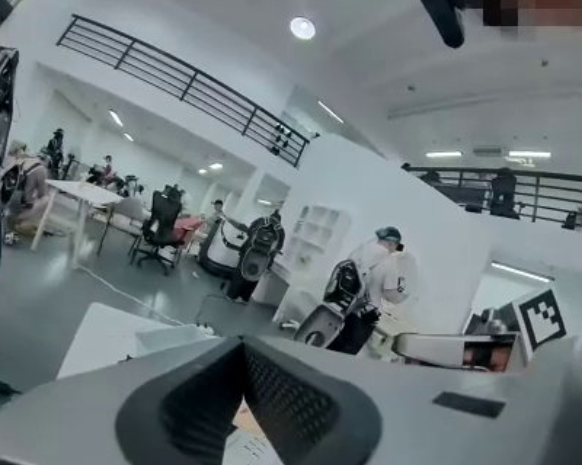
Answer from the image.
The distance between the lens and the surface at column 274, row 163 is 520 centimetres.
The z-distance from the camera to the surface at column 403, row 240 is 275 centimetres.
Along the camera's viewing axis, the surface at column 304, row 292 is 315 centimetres out.
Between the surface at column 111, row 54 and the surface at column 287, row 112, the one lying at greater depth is the surface at column 287, row 112.
